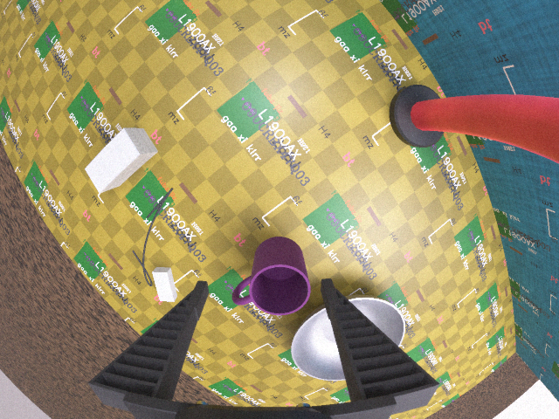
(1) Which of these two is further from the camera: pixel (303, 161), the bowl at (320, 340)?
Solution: The bowl at (320, 340) is deeper.
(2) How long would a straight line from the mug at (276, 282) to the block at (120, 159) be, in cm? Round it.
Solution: They're about 28 cm apart.
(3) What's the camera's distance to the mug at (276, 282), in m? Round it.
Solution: Somewhere near 0.38 m.
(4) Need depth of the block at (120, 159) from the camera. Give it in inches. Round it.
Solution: That's 11 in.
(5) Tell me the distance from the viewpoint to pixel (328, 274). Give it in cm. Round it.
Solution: I'd say 39 cm.
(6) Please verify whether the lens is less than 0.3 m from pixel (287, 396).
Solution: no
